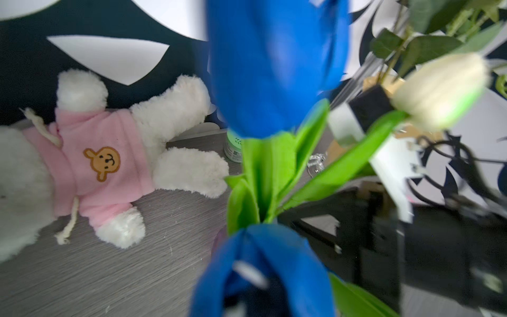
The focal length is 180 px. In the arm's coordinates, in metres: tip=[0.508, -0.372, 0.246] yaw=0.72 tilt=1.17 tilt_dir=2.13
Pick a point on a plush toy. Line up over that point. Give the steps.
Plush toy: pixel (85, 164)
Where the gripper would land: (207, 284)
Offset right in the image ≈ -0.170 m
Offset up in the image ≈ 0.101 m
Image right, in the arm's axes = (cos(yaw), sin(yaw)) = (cos(0.72), sin(0.72)) = (0.752, 0.659)
Image up, in the arm's axes = (-sin(yaw), cos(yaw)) = (-0.659, 0.752)
Move = offset right × image right + offset up × image up = -0.170 × (0.752, 0.659) + 0.101 × (-0.659, 0.752) = (-0.194, -0.036) m
Target = tip + move = (0.508, -0.372) + (-0.194, -0.036) = (0.314, -0.408) m
Length of the move = √((-0.194)² + (-0.036)²) = 0.197 m
Lined up to begin with (within 0.02 m)? 0.197 ≥ 0.02, so no
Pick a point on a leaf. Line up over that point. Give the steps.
Leaf: pixel (388, 42)
Where the gripper would land: (207, 284)
Offset right in the image ≈ 0.150 m
Offset up in the image ≈ 0.217 m
Image right, in the arm's axes = (cos(yaw), sin(yaw)) = (cos(0.72), sin(0.72)) = (0.752, 0.659)
Image up, in the arm's axes = (-sin(yaw), cos(yaw)) = (-0.659, 0.752)
Move = offset right × image right + offset up × image up = 0.150 × (0.752, 0.659) + 0.217 × (-0.659, 0.752) = (-0.030, 0.262) m
Target = tip + move = (0.508, -0.372) + (-0.030, 0.262) = (0.478, -0.110) m
Length of the move = √((-0.030)² + 0.262²) = 0.264 m
Lined up to begin with (within 0.02 m)? 0.264 ≥ 0.02, so no
